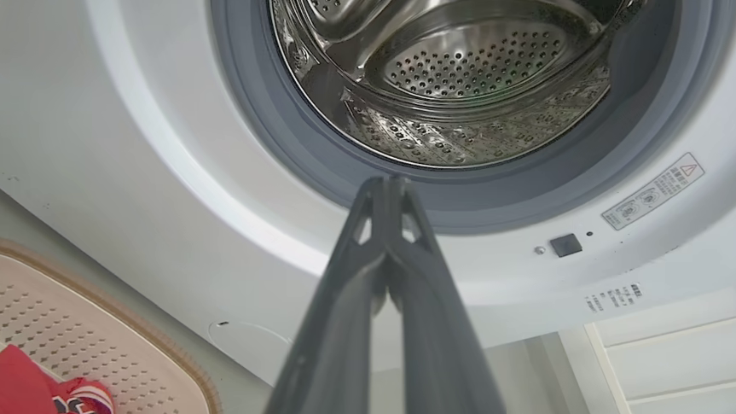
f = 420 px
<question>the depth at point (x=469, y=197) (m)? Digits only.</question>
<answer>0.38</answer>
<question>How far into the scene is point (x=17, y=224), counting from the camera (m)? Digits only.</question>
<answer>0.46</answer>
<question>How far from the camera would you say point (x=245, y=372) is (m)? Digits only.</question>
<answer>0.62</answer>
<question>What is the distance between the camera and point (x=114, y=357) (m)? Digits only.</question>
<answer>0.41</answer>
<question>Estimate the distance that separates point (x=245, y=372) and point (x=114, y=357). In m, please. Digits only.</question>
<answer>0.24</answer>
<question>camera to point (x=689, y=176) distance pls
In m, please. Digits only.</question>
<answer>0.30</answer>
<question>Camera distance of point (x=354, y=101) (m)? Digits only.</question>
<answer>0.70</answer>
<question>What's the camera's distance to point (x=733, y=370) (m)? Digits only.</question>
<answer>1.78</answer>
